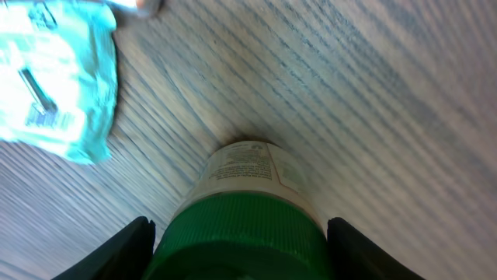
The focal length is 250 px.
[INFO] the green-capped bottle at [242, 175] relative to gripper (cm; count right and down and forward as positive): [0, -2, 1]
